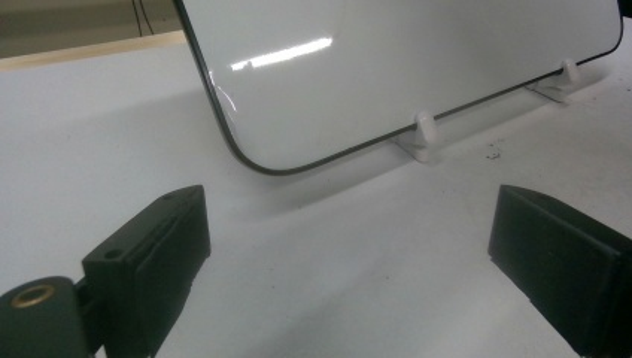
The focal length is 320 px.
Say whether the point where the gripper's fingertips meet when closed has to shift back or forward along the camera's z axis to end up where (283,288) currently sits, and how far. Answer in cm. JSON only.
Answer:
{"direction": "forward", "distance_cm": 4.6}

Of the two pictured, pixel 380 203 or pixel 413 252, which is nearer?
pixel 413 252

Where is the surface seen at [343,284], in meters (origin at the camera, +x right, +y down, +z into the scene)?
(0.014, 0.053, 0.163)

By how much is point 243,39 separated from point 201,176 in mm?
92

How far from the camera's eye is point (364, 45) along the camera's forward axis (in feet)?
0.64

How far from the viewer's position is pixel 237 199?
7.87 inches

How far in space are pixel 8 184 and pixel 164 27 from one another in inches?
44.72

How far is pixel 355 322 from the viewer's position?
0.15m

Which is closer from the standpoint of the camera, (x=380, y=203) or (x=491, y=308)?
(x=491, y=308)

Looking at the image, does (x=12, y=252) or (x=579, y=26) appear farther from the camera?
(x=579, y=26)

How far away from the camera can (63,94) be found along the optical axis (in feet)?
0.91

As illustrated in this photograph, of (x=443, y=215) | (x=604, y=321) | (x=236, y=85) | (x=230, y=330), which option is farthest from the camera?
(x=443, y=215)

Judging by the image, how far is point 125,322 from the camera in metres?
0.06

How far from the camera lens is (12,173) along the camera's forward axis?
211mm

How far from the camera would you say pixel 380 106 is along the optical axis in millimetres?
201

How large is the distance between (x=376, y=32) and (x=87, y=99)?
0.25 m

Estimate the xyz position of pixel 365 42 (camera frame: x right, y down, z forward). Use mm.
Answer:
(30, -83, 195)

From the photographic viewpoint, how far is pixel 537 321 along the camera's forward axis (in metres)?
0.15

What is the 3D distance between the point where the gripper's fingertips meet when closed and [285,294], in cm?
7.0

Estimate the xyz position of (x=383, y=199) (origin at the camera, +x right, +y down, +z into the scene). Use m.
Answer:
(0.042, 0.012, 0.203)

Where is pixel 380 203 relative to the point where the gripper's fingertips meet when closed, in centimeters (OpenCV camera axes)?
(3.0, 0.8, 8.7)

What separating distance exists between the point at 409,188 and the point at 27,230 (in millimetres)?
225

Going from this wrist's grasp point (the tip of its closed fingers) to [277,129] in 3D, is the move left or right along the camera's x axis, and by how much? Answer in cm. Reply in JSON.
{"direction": "left", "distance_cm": 3.0}

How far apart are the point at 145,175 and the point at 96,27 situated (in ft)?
3.94

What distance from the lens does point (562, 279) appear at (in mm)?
69

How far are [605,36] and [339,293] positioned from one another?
353 millimetres

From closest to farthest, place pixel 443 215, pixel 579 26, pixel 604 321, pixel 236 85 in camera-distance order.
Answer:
pixel 604 321, pixel 236 85, pixel 443 215, pixel 579 26
